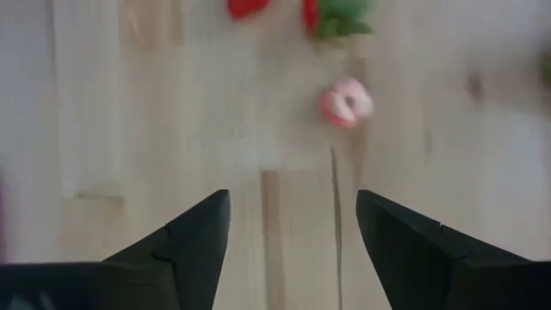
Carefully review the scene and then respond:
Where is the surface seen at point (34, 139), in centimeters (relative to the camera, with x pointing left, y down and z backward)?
(16.1, -1.0, -18.5)

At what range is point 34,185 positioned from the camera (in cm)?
18.5

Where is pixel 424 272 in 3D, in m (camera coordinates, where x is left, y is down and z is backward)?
(-0.037, 0.029, -0.069)

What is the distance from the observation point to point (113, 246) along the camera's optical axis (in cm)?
18.0

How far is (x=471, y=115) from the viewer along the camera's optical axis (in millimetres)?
162

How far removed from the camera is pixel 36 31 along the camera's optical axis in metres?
0.185

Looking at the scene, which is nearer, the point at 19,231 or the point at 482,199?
the point at 482,199

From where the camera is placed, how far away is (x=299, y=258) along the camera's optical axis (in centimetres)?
16.9

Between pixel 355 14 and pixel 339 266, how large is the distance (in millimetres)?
142

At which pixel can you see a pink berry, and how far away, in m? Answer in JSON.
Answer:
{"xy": [346, 101], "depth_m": 0.146}

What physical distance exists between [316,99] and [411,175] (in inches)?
2.82

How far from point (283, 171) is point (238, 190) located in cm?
2.9

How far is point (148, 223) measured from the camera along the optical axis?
0.583ft

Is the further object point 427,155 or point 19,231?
point 19,231

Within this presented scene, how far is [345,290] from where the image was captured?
0.548 feet

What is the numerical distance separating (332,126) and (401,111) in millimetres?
41

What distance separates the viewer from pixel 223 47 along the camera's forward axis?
0.174m
